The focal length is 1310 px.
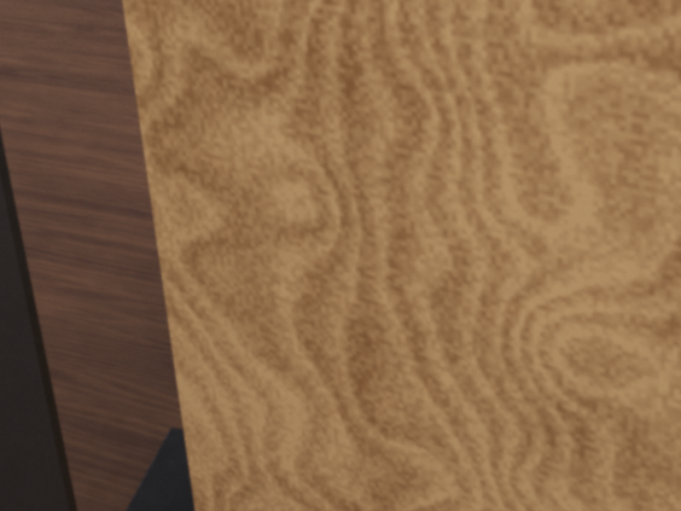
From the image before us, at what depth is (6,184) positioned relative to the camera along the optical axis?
35.8 cm

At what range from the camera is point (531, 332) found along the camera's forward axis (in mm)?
296

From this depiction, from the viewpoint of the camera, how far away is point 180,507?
704mm

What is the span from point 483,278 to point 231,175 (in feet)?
0.228

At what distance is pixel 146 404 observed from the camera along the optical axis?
0.809m

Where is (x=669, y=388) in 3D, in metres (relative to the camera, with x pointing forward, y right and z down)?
(0.283, 0.070, 0.028)

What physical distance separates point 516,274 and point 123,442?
52.6 centimetres

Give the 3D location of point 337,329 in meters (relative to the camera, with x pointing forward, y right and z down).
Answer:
(0.328, -0.001, 0.018)

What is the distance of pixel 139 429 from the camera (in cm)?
78.8

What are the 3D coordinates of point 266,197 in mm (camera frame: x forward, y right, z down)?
(320, -18, -14)

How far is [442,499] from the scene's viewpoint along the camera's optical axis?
1.105ft

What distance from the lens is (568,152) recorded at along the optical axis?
0.269 metres

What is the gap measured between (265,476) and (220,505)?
0.026 metres

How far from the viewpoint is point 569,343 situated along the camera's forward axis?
291 mm

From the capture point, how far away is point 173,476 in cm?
72.6
